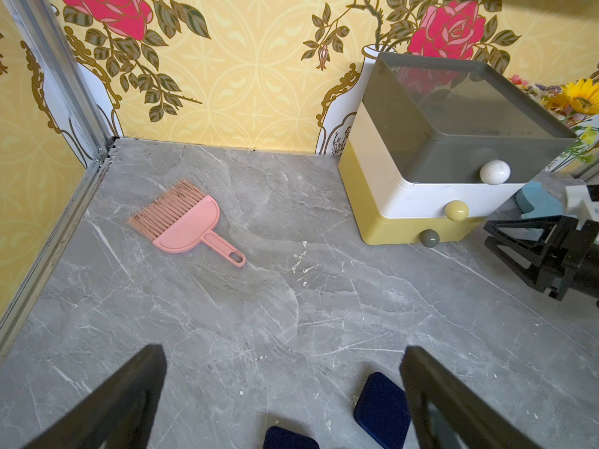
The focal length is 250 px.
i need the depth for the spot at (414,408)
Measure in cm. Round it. 9 centimeters
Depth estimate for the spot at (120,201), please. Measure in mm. 419 millimeters
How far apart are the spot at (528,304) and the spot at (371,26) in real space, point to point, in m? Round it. 0.51 meters
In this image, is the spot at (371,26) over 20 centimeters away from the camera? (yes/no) Yes
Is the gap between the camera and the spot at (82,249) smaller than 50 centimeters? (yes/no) Yes
